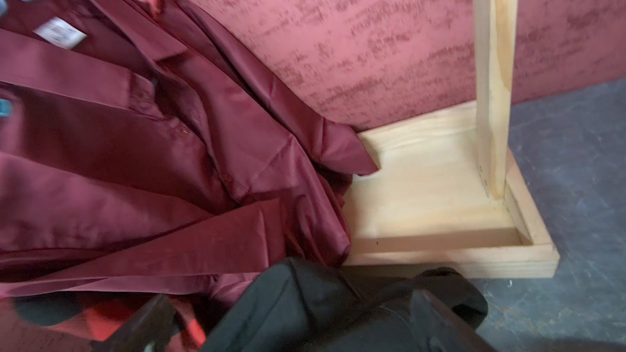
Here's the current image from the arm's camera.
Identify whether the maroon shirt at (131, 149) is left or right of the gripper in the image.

left

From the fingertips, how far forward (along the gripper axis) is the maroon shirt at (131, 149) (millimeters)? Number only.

193

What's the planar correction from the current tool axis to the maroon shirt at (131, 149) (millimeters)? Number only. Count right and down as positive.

(-179, 20)

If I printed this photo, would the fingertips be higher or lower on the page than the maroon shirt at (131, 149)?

lower

